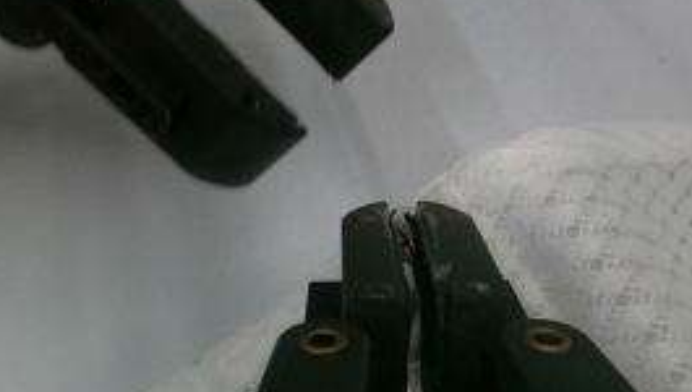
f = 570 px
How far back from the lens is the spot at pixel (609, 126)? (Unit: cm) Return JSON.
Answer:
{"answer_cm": 15.5}
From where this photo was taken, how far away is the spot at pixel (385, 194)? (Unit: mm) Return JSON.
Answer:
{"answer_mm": 165}
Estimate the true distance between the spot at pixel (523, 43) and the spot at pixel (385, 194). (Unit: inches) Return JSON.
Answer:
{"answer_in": 2.8}
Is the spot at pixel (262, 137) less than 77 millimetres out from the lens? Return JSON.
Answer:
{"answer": false}
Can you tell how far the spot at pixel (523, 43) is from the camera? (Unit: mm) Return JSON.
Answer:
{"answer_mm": 184}
